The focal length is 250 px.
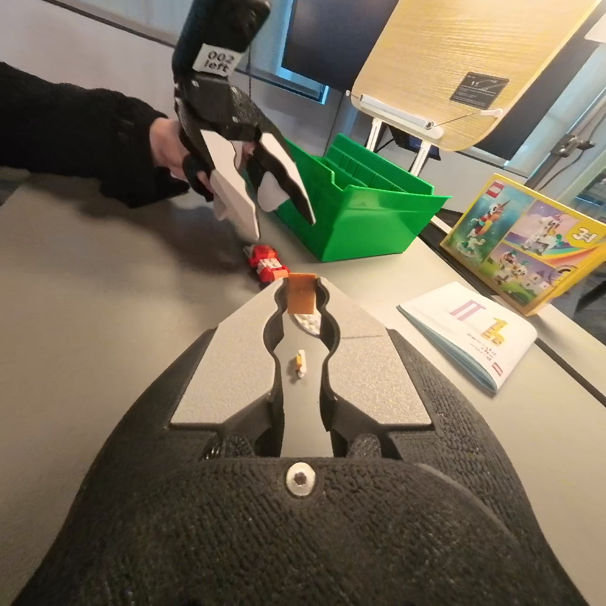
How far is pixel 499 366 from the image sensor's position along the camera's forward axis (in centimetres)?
25.9

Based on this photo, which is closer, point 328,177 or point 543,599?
point 543,599

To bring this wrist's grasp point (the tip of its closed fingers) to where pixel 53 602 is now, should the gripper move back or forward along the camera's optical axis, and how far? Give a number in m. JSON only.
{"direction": "back", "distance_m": 0.115}

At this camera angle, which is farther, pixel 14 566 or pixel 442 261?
pixel 442 261

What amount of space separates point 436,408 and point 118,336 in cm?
19.7

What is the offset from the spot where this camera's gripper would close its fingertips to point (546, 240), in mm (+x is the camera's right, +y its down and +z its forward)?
(350, -77, 211)

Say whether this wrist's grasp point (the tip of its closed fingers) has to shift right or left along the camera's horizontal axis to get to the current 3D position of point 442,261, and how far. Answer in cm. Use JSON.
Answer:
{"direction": "right", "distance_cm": 25.0}

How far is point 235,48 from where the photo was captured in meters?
0.21

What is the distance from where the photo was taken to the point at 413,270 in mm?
393

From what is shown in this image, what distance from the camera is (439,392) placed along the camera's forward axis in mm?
72

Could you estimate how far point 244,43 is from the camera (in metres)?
0.21

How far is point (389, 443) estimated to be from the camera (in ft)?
0.20

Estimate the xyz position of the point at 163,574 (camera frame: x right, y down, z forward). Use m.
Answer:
(-0.021, 0.042, 0.039)

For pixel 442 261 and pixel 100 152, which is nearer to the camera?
pixel 100 152

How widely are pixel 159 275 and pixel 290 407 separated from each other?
0.538 ft

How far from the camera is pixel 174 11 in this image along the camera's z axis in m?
1.88

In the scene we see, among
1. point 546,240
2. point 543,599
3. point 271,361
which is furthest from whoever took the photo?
point 546,240

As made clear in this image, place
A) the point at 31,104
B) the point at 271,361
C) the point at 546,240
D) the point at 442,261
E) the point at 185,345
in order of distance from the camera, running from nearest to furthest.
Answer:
the point at 271,361
the point at 185,345
the point at 31,104
the point at 546,240
the point at 442,261

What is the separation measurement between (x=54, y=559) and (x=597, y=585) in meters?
0.28

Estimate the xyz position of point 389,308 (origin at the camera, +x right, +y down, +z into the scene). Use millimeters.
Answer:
(102, 7, 300)

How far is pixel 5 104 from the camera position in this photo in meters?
0.24

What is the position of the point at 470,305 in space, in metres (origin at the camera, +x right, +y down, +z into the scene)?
(0.231, 0.003, 0.350)

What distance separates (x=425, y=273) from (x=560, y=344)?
20.4 cm

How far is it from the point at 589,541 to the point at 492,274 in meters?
0.35

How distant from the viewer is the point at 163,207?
31.4 centimetres

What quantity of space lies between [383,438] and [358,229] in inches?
11.21

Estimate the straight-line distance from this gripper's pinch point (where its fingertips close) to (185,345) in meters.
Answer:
0.10
